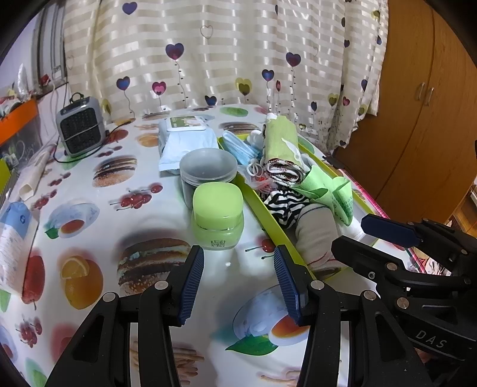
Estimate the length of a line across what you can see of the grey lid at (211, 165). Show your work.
Physical size ≈ 6.8 cm
Endpoints: (180, 169), (237, 162)
Size in pixels = sqrt((237 - 180)^2 + (169 - 162)^2) = 57 px
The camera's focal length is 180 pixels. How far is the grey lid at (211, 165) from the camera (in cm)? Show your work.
Distance = focal length * physical size / size in pixels = 180 * 6.8 / 57 = 21.5 cm
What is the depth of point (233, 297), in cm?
16.2
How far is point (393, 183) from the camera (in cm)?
69.0
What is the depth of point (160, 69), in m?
0.437
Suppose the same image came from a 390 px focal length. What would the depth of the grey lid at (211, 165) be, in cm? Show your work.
Distance = focal length * physical size / size in pixels = 390 * 6.8 / 57 = 46.5 cm
